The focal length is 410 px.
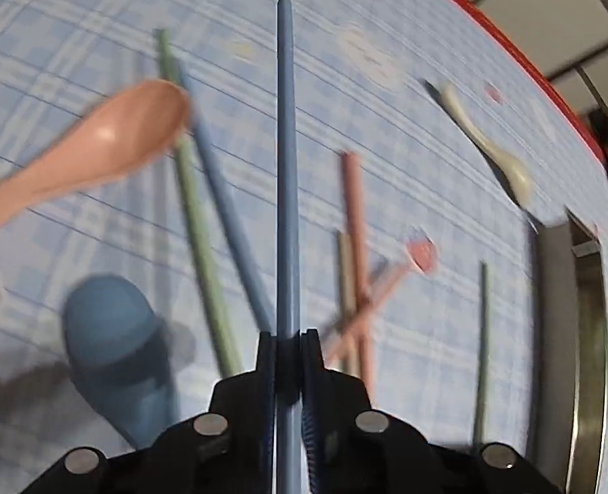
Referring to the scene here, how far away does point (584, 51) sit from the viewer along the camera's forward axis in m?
1.09

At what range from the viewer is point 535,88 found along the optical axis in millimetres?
484

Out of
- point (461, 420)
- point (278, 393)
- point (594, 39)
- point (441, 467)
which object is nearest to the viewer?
point (441, 467)

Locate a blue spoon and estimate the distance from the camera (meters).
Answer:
(118, 343), 0.134 meters

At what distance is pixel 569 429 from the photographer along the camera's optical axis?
0.829 ft

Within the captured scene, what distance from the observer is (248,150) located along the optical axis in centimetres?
20.5

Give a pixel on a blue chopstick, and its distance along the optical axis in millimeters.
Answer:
[285, 164], 134 millimeters

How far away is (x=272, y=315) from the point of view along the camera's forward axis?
18.6 centimetres

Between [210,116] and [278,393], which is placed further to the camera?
[210,116]

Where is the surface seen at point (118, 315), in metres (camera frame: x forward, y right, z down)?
(0.138, -0.068, 0.025)

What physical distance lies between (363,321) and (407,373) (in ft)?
0.15

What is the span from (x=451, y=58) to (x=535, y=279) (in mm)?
226

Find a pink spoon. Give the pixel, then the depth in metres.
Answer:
(64, 170), 0.142 metres

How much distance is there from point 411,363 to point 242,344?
4.13 inches

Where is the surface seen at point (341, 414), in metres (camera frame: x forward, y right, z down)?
(0.084, 0.009, 0.036)

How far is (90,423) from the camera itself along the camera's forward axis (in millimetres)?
134

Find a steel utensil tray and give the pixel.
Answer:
(584, 350)

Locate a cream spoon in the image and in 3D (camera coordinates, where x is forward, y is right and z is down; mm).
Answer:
(485, 144), at (326, 159, -88)

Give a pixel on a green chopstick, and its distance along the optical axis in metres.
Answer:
(198, 224), 0.179 metres

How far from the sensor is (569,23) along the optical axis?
3.332 ft

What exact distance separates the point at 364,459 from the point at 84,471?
0.05 m

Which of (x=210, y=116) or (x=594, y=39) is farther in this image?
(x=594, y=39)

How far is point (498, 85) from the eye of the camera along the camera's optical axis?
40.5cm
